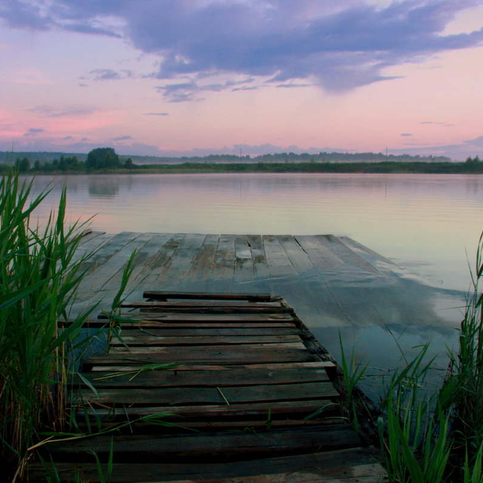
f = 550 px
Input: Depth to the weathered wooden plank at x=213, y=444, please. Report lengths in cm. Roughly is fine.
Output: 273
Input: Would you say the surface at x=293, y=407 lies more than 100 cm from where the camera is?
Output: yep
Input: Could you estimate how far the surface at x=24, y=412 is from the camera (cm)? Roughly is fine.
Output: 271
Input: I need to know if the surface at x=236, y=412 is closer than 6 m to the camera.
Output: yep
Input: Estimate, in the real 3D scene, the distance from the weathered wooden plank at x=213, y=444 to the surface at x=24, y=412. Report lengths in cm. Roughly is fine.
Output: 95
